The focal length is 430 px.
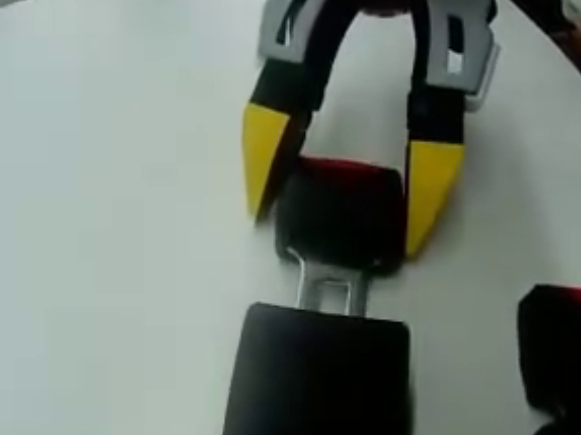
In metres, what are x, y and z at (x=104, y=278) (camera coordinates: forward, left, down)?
(0.172, 0.081, 0.024)

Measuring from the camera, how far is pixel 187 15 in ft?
1.306

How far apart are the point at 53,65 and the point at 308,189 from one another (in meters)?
0.315

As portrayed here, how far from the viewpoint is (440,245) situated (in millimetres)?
184

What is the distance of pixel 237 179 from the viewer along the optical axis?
213mm

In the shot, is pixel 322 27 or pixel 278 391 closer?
pixel 278 391

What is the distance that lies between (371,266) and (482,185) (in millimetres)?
94

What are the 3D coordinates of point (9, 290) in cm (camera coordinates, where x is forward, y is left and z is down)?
(16.8, 13.2, 2.9)

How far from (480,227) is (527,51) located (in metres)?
0.289

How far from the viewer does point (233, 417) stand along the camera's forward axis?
3.95 inches

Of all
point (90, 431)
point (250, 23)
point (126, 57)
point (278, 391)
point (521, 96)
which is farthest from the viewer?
point (250, 23)

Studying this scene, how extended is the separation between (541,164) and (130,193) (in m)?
0.236

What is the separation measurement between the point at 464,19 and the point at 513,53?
0.259 meters

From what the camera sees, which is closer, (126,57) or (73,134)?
(73,134)

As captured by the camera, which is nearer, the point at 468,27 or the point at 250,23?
the point at 468,27

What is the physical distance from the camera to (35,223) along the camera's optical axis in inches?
7.76

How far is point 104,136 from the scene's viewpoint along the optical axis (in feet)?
0.810

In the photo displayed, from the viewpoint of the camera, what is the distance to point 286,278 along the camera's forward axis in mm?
171

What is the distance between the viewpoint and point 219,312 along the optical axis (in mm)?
160

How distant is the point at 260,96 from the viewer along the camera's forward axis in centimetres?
18.0

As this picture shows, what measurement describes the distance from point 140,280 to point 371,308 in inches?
3.76

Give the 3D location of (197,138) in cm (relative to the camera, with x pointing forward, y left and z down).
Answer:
(23.9, 5.2, -4.6)

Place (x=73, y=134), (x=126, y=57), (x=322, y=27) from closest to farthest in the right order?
(x=322, y=27) → (x=73, y=134) → (x=126, y=57)
